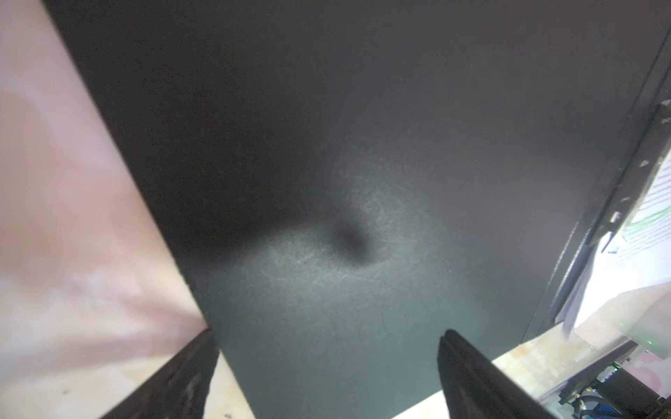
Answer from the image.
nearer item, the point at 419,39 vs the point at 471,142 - The point at 419,39.
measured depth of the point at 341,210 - 8.9cm.
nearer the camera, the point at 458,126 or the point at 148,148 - The point at 148,148.
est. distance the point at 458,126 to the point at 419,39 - 3.5cm.
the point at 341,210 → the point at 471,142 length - 6.1cm.
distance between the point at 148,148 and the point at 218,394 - 10.8cm.
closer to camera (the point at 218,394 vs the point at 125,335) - The point at 125,335.
